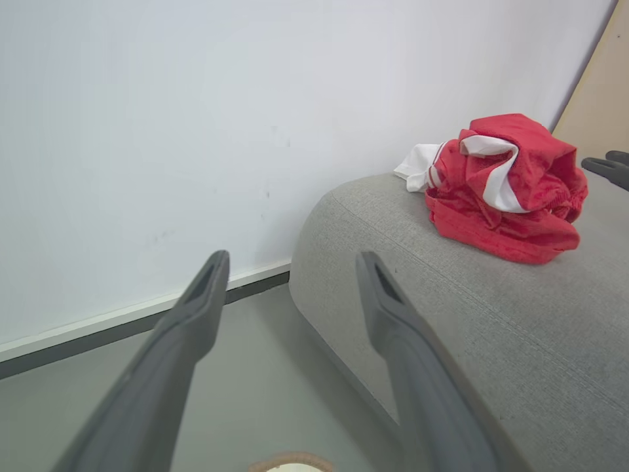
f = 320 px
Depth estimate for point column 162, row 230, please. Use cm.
about 50.5cm

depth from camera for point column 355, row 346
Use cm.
about 46.5cm

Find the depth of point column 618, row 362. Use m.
about 0.294m

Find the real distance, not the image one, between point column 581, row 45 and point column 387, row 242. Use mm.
about 1221mm

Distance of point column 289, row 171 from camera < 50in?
yes

